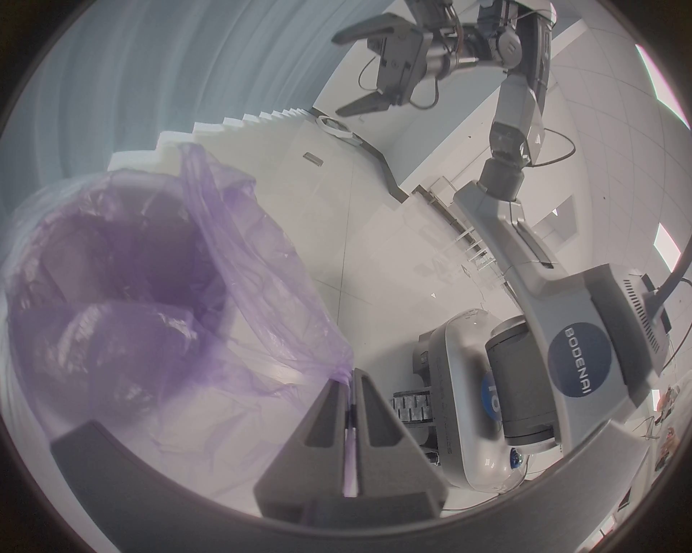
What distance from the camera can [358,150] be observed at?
67.88 inches

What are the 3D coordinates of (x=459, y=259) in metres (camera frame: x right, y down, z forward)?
(1.123, -0.176, 1.673)

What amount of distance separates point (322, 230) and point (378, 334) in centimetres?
39.1

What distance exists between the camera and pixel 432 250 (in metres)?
1.28

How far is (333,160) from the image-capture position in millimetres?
1128

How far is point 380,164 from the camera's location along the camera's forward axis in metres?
1.91

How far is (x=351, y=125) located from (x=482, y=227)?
88.13 inches

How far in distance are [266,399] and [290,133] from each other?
1.38 metres

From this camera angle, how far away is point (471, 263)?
6.458ft

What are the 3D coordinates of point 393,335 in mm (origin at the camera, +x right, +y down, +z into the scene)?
(150, 185, 560)

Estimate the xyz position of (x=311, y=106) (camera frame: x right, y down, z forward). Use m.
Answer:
(-0.381, -1.880, 1.581)

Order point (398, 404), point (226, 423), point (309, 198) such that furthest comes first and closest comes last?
point (309, 198), point (398, 404), point (226, 423)

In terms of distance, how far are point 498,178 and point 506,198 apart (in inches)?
1.58

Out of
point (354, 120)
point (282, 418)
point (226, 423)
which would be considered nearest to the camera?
point (226, 423)

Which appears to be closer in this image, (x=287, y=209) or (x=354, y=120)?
(x=287, y=209)

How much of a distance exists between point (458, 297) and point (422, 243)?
429 mm

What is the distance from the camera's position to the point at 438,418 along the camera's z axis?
0.28m

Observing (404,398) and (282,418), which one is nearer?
(282,418)

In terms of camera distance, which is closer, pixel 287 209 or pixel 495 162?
pixel 495 162

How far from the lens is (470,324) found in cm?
41.0

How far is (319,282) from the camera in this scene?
504 mm

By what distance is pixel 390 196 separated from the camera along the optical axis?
54.34 inches

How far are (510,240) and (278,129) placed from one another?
1306mm
